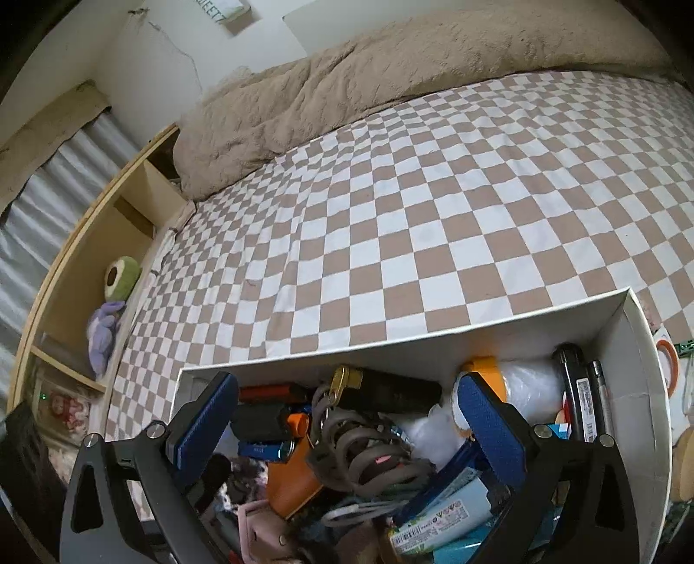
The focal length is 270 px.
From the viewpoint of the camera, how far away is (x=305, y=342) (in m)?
0.300

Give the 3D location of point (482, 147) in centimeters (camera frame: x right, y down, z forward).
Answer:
(19.8, -22.3, 31.6)

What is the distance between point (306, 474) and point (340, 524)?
3.9 centimetres

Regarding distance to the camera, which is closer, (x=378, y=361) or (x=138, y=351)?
(x=378, y=361)

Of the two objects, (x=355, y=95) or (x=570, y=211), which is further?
(x=355, y=95)

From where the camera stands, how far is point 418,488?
4.47 inches

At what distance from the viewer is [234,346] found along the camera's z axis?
0.354 metres

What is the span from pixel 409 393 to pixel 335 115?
678mm

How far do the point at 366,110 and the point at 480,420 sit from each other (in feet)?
2.305

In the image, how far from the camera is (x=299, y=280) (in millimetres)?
354

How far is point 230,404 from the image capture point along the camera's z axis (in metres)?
0.097

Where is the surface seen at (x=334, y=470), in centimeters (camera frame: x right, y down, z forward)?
(-0.9, 9.8, 12.9)

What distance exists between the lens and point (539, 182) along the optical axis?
0.244m

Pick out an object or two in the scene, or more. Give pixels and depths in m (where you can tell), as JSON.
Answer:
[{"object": "white box", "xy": [625, 346]}, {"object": "black gold-capped case", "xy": [386, 390], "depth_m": 0.146}, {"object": "checkered sheet", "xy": [433, 216], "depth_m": 0.297}]

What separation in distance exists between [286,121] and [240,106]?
16.8 cm

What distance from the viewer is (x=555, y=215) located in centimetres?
21.7

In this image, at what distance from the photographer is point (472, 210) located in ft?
0.898

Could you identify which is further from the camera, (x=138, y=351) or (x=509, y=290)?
(x=138, y=351)
